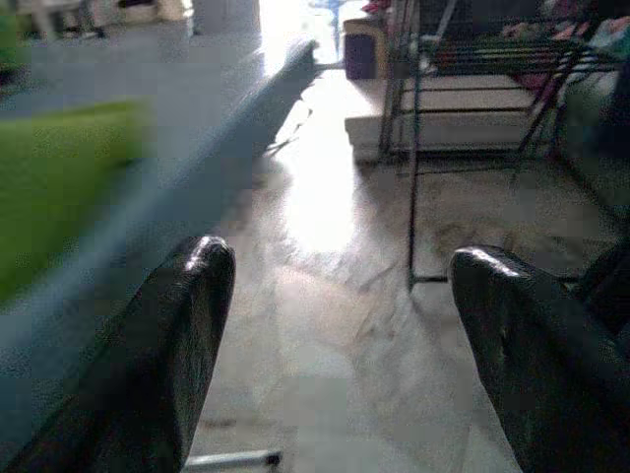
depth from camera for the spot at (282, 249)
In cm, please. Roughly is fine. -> It's 123 centimeters away.
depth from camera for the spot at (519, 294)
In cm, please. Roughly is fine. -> It's 7 centimeters away.
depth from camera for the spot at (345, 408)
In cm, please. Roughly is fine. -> It's 82 centimeters away.
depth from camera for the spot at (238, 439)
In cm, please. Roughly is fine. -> It's 77 centimeters away.
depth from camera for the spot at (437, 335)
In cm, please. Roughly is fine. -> It's 95 centimeters away.
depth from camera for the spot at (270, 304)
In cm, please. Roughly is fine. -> It's 104 centimeters away.
